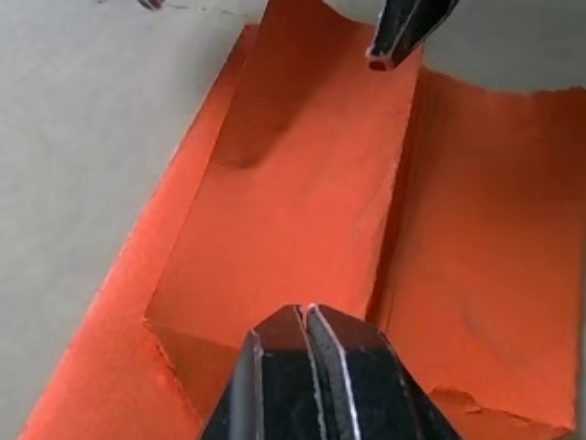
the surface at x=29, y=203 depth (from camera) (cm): 12
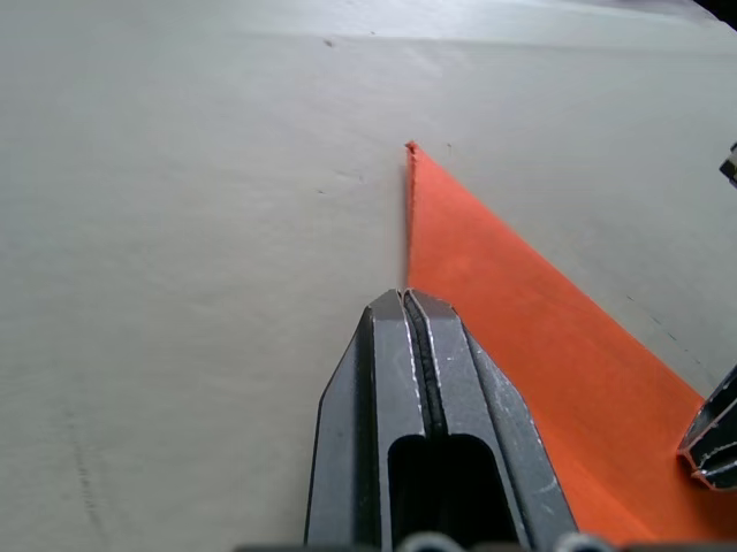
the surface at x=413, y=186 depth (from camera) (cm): 14
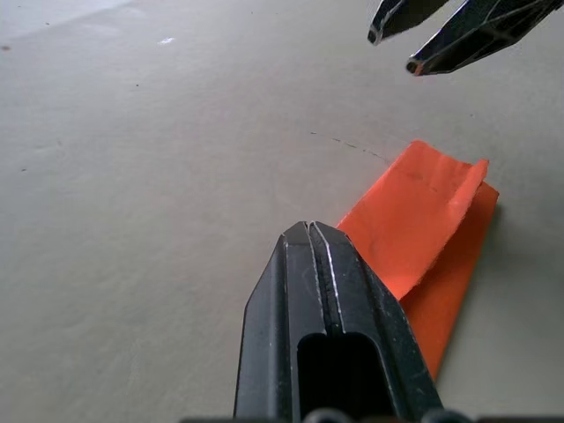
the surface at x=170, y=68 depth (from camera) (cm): 16
